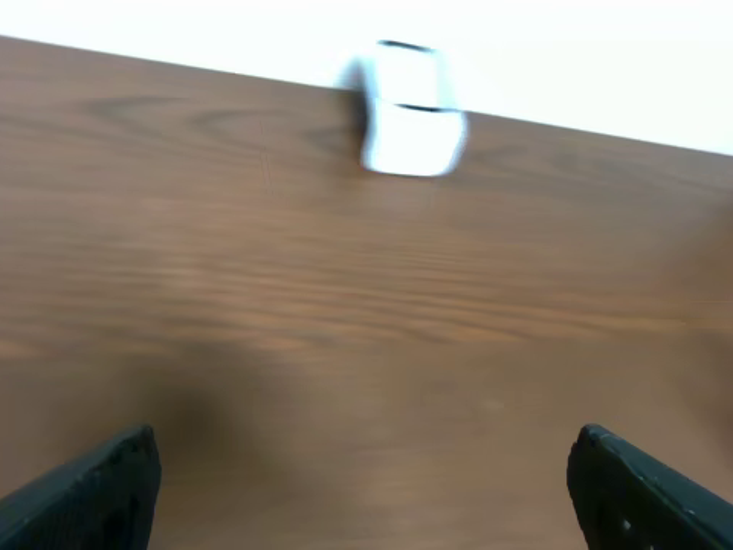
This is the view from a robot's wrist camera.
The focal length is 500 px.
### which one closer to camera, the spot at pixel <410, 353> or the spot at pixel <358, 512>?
The spot at pixel <358, 512>.

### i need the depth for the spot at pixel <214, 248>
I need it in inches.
14.7 inches.

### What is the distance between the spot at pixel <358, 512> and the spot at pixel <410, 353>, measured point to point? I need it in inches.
4.8 inches.

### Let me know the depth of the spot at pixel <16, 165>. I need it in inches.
14.3 inches.

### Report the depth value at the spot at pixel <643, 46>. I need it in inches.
24.9 inches.

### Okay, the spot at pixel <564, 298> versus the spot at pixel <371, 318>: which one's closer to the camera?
The spot at pixel <371, 318>.

